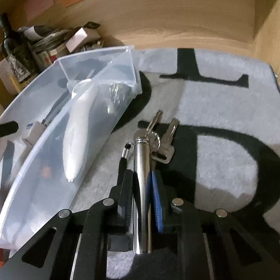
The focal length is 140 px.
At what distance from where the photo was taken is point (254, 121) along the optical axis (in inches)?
5.65

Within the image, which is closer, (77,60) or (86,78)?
(77,60)

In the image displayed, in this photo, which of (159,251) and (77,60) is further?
(77,60)

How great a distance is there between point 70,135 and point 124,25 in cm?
34.1

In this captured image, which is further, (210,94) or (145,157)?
(210,94)

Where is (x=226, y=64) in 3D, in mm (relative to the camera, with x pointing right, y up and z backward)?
(178, 156, -224)

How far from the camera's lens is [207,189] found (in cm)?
11.3

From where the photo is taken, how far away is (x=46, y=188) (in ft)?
0.316

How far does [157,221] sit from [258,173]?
4.62 inches

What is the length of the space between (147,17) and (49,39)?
25.6 cm

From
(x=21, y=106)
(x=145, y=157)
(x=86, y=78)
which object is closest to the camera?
(x=145, y=157)

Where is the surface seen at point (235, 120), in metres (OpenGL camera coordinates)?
(0.121, 0.025, -0.151)

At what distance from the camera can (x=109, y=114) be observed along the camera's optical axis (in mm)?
162

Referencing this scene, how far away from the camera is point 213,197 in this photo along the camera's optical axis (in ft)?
0.350

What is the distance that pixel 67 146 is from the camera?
0.139m

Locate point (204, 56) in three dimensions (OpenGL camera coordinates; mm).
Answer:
(140, 181, -249)

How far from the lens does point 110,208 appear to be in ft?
0.242

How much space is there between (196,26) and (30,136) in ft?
1.366

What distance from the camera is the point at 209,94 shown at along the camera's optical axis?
0.612 ft

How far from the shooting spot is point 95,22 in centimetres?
28.9

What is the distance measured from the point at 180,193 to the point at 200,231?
0.209ft

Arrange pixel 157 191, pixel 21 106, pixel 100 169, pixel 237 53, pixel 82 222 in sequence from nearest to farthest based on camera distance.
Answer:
pixel 82 222
pixel 157 191
pixel 100 169
pixel 21 106
pixel 237 53

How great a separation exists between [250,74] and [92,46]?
0.370 metres
